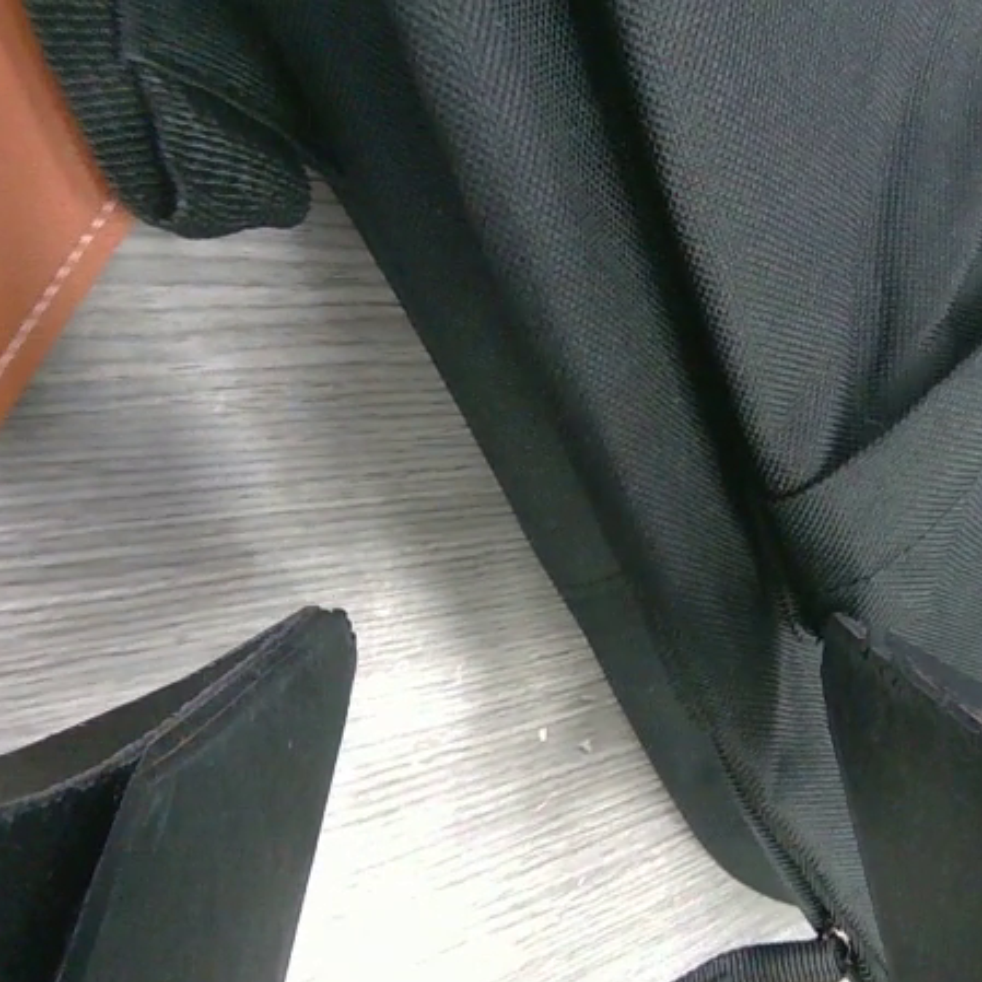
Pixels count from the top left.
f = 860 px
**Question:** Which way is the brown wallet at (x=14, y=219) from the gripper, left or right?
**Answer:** Left

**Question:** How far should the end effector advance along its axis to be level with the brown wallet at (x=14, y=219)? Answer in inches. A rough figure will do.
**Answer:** 1 in

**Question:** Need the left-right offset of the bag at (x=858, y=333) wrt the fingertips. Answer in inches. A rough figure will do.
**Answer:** Right by 2 in

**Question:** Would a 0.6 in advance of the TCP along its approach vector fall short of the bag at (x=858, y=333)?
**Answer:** Yes

